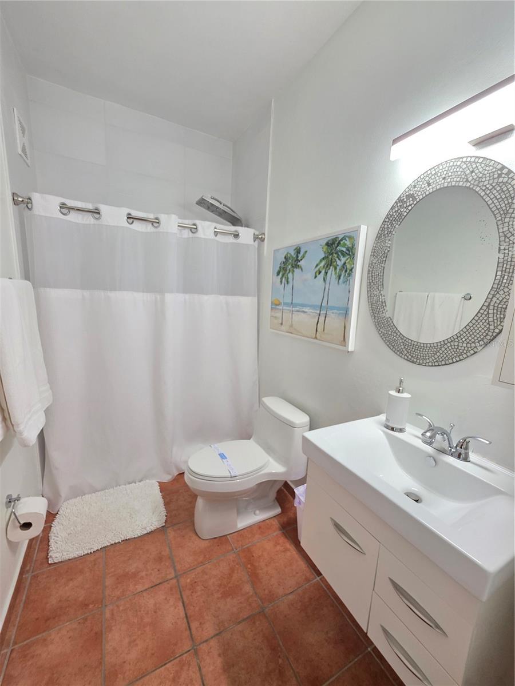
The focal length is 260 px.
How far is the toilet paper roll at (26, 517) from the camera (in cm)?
115.5
